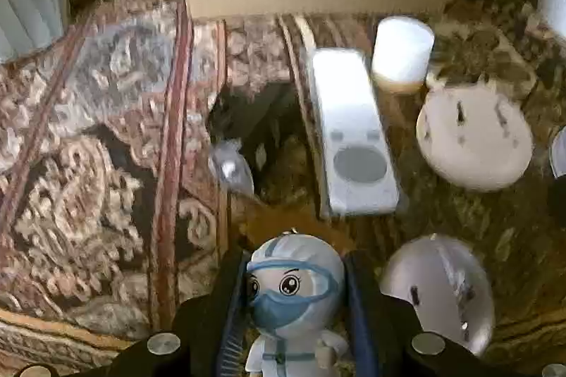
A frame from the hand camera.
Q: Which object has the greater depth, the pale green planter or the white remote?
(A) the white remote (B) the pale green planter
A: (B)
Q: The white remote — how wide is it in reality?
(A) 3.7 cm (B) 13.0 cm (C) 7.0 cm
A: (A)
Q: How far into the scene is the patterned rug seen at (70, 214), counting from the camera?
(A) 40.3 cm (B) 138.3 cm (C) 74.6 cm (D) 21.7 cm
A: (D)
